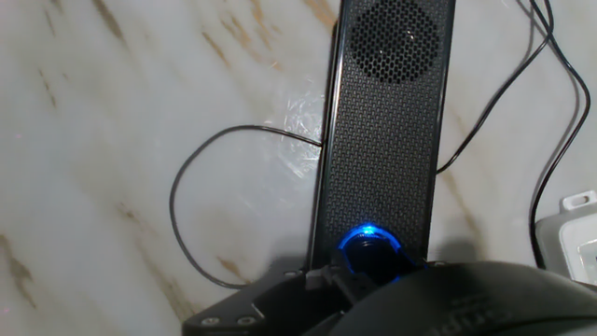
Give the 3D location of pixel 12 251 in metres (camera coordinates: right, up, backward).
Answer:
(-0.192, -0.054, -0.278)

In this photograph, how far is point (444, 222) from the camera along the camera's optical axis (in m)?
0.277

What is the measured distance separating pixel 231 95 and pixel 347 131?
0.324 feet

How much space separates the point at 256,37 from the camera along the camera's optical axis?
11.21 inches

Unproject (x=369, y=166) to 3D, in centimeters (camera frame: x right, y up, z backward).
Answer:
(3.4, 0.2, -22.1)

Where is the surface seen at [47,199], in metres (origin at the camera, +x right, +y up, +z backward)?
(-0.170, -0.019, -0.279)

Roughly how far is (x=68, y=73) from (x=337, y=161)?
0.195 m

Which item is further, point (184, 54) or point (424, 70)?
point (184, 54)

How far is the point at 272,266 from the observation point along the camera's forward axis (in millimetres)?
277

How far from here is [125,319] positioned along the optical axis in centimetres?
27.5

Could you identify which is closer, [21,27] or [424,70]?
[424,70]

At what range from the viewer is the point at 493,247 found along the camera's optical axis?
0.276 meters

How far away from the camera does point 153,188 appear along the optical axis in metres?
0.280

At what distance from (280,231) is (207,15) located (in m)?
0.153

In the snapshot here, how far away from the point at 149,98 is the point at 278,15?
0.337 ft

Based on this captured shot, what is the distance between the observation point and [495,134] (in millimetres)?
280

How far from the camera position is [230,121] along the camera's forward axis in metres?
0.282

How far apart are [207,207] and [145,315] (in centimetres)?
8.0

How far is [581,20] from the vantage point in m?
0.283

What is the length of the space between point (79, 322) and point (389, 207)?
0.700ft

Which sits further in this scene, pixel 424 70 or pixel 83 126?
pixel 83 126
